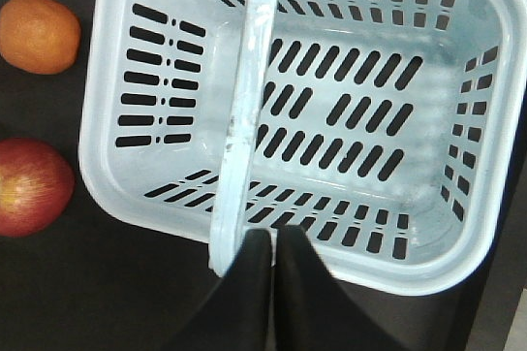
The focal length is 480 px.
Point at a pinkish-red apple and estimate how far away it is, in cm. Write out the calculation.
Position in the image: (23, 177)
Opposite edges: (24, 138), (24, 235)
Size in the image = 235 - 138 = 97 px
Physical size ≈ 9.2 cm
Depth = focal length × physical size / size in the image = 480 × 9.2 / 97 = 45.5 cm
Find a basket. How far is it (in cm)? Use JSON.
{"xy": [337, 95], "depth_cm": 42.7}
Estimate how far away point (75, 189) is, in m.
0.51
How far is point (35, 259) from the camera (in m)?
0.53
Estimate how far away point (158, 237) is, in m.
0.48
